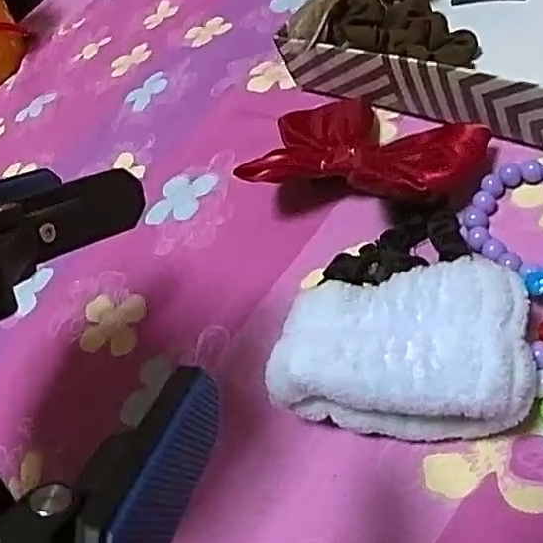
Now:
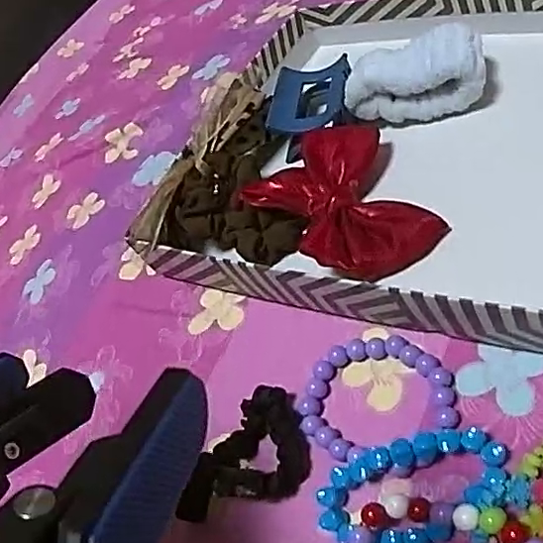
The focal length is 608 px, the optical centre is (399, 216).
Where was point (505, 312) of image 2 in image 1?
out of view
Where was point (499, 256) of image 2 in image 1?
out of view
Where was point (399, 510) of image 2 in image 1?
out of view
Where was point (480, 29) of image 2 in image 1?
out of view
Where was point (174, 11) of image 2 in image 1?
out of view
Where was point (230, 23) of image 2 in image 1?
out of view
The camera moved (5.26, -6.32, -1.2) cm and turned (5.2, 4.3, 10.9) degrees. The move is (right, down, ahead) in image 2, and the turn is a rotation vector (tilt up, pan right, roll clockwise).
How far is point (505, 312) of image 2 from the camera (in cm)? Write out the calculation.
Same point in image 1: out of view, so can't triangulate
Depth ≈ 21.4 cm
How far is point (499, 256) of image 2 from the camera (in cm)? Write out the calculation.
Same point in image 1: out of view, so can't triangulate
Depth ≈ 27.6 cm
